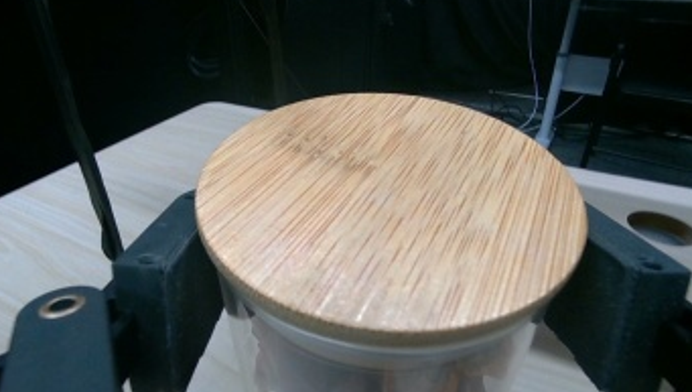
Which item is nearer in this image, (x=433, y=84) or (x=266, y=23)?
(x=266, y=23)

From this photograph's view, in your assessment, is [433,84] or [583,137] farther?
[433,84]

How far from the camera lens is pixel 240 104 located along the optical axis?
1646 millimetres

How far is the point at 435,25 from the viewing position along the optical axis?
83.76 inches

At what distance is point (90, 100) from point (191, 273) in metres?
1.36

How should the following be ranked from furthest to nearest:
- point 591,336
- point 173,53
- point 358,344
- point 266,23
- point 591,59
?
point 591,59, point 173,53, point 266,23, point 591,336, point 358,344

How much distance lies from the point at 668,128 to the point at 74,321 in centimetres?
239.6

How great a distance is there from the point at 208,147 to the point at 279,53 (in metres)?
0.16

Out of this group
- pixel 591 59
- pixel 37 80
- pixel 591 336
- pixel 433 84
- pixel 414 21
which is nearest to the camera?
pixel 591 336

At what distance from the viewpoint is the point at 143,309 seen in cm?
6.4

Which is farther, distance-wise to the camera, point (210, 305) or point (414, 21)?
point (414, 21)

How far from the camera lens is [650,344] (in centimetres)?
6.7

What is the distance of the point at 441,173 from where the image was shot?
0.222ft

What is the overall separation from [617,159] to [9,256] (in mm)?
2008

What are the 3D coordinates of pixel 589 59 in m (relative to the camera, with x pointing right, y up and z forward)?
(0.931, 0.521, 1.682)

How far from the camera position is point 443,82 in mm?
2256

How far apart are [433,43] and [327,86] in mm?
733

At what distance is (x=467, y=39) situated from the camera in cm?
210.0

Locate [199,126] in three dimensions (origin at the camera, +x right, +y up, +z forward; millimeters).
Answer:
(-185, 88, 551)

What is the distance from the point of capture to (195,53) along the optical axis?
157.7 cm

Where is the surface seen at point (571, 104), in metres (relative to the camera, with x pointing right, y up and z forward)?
(0.947, 0.385, 1.857)

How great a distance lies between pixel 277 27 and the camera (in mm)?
387

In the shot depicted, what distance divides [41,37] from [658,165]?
2061mm
